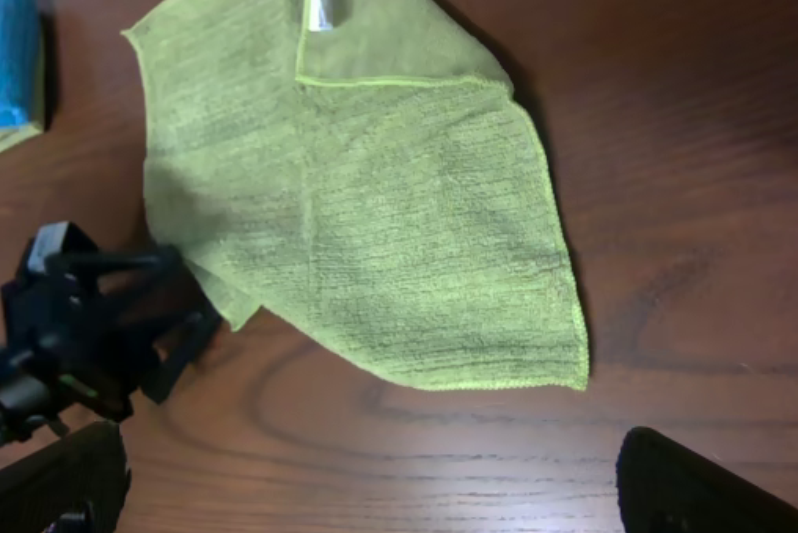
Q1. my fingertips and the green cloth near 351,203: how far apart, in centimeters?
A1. 23.2 centimeters

